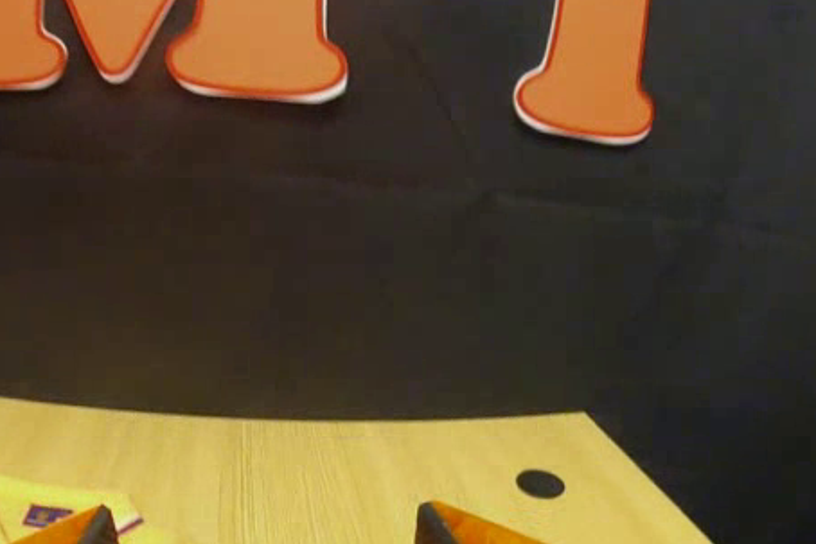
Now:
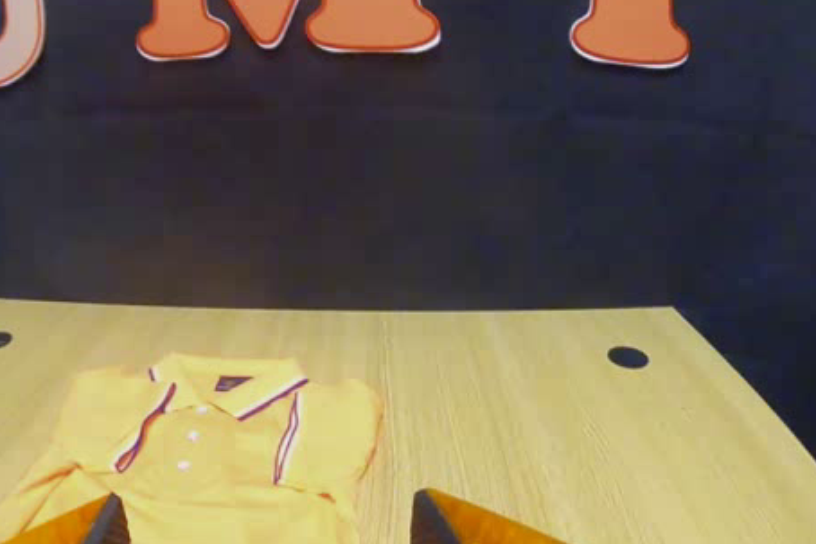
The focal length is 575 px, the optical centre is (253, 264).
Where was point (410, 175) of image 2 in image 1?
[284, 259]
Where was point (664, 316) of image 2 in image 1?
[585, 436]
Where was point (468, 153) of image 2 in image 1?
[362, 235]
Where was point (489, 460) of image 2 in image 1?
out of view
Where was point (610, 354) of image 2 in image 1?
[518, 479]
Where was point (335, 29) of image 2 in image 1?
[206, 62]
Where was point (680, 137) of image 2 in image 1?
[626, 224]
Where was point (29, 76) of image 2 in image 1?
out of view
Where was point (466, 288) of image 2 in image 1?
[344, 396]
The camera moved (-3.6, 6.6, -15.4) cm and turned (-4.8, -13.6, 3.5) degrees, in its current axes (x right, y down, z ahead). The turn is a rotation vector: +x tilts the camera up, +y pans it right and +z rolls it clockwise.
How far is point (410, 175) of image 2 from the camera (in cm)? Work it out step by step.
Match in image 1: (284, 259)
Lens distortion: too large to triangulate
Depth by eye ~ 65.0 cm
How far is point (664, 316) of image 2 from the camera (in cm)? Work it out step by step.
Match in image 1: (585, 436)
Lens distortion: too large to triangulate
Depth by eye ~ 62.6 cm
